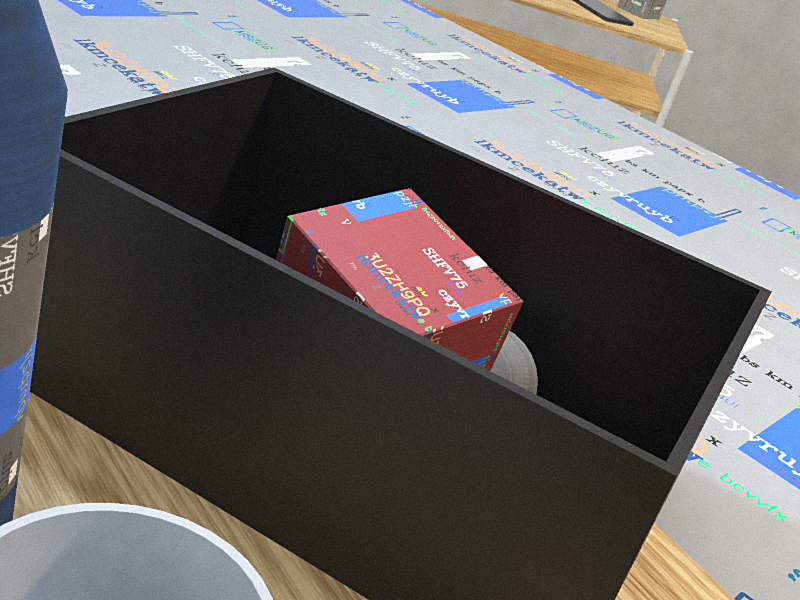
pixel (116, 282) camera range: 44.1 centimeters
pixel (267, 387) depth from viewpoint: 42.1 centimeters
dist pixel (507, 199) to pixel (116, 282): 21.8 centimeters
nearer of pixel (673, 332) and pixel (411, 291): Pixel (411, 291)
